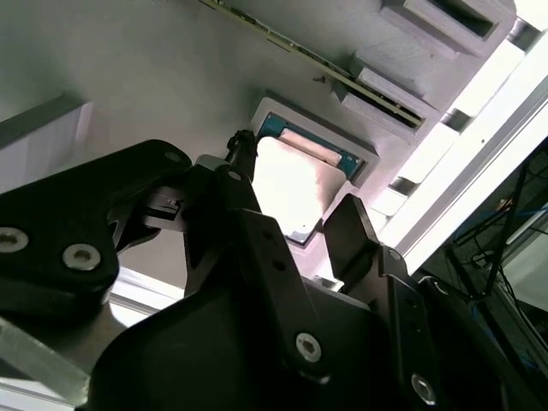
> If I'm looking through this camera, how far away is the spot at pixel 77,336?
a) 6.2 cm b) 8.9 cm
a) 6.2 cm
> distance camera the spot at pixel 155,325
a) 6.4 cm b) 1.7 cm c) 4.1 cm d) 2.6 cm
a) 6.4 cm
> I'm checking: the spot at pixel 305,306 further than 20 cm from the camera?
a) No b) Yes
a) No
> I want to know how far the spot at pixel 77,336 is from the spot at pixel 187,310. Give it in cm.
2.0 cm.
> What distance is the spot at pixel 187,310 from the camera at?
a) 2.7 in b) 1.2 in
a) 2.7 in
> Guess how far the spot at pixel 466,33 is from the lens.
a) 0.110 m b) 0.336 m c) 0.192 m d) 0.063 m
a) 0.110 m
